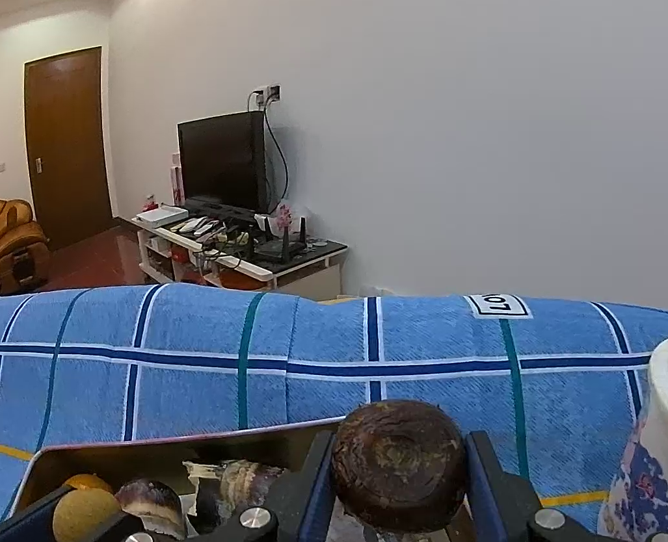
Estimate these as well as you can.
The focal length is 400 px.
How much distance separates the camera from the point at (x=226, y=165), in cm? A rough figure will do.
179
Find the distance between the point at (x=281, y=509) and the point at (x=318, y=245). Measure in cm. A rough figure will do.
151
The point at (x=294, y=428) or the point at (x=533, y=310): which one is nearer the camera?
point at (x=294, y=428)
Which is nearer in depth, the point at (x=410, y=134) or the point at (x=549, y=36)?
point at (x=549, y=36)
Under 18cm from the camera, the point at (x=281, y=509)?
Yes
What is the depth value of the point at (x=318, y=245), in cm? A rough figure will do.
158
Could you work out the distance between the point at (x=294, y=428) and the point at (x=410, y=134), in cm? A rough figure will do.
121
